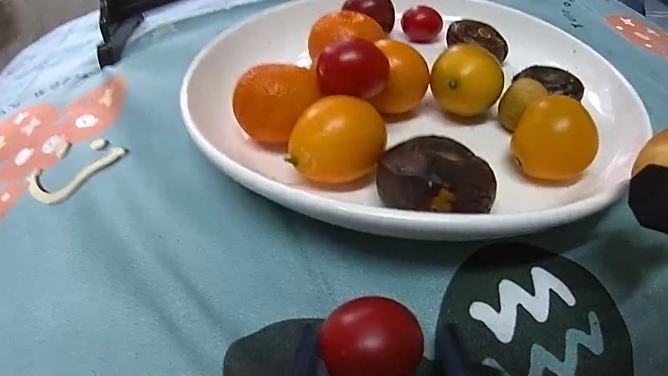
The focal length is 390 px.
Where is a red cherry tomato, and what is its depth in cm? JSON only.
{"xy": [371, 339], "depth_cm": 10.5}
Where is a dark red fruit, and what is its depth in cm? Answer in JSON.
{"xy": [375, 4], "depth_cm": 23.5}
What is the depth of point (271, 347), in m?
0.124
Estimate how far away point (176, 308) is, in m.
0.131
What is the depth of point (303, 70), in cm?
16.3
